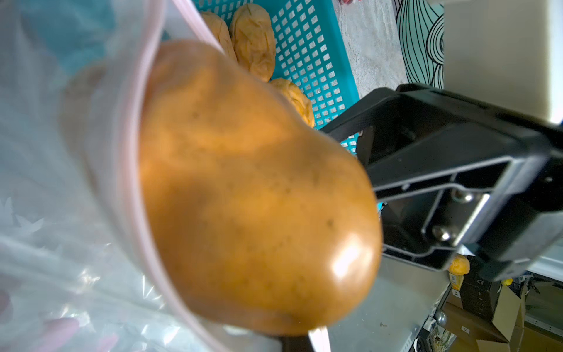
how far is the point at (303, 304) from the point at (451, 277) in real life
Estimated: 37.9 in.
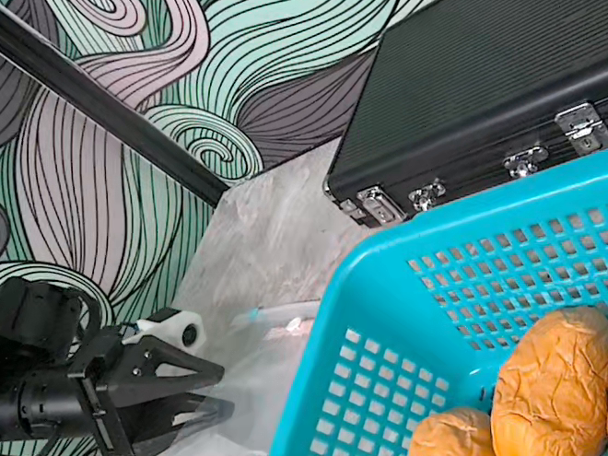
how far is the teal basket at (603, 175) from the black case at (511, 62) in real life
Estimated: 8.1 in.
